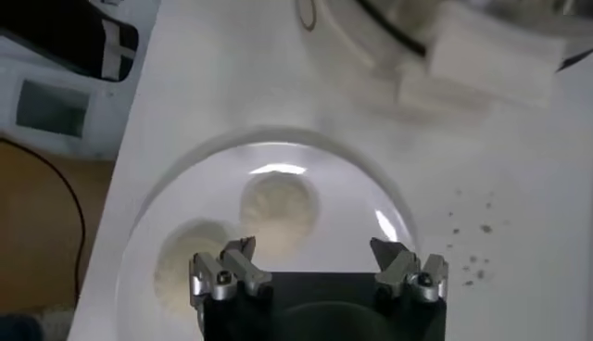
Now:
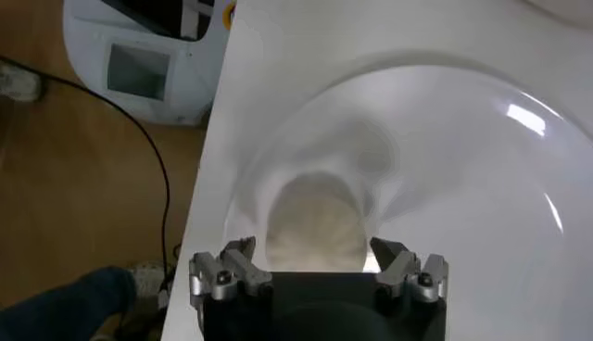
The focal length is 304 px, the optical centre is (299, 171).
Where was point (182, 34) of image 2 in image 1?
[104, 75]
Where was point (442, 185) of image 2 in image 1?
[296, 226]
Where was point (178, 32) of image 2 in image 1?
[99, 73]
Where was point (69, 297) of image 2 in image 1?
out of view
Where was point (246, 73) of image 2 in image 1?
[144, 140]
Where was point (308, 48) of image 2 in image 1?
[195, 122]
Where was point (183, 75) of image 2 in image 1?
[104, 113]
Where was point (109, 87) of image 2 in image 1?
[18, 123]
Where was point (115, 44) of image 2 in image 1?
[27, 80]
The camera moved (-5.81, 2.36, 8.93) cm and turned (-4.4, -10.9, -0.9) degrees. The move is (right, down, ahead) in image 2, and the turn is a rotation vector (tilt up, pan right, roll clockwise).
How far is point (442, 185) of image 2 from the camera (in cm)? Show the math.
Same point in image 1: (296, 226)
Lens distortion: small
With the camera's turn undone = (296, 226) rotated by (4.4, 10.9, 0.9) degrees = (353, 203)
Disparity in x = 353 - 442 = -89 px
Pixels from centre = 353 - 299 = 54 px
Depth = (focal length · move right - pixels from centre · move ahead) / disparity = (304 · (-5.81) - 54 · 8.93) / (-89) = (-1766.24 - 482.22) / (-89) = -2248.46 / (-89) = 25.3 cm
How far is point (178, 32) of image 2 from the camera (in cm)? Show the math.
Same point in image 1: (99, 73)
Lens distortion: small
With the camera's turn undone = (99, 73) rotated by (4.4, 10.9, 0.9) degrees = (171, 55)
Disparity in y = 55 - 32 = 23 px
Pixels from centre = 55 - 171 = -116 px
Depth = (focal length · move down - pixels from centre · move ahead) / disparity = (304 · 2.36 - (-116) · 8.93) / 23 = (717.44 - (-1035.88)) / 23 = 1753.32 / 23 = 76.2 cm
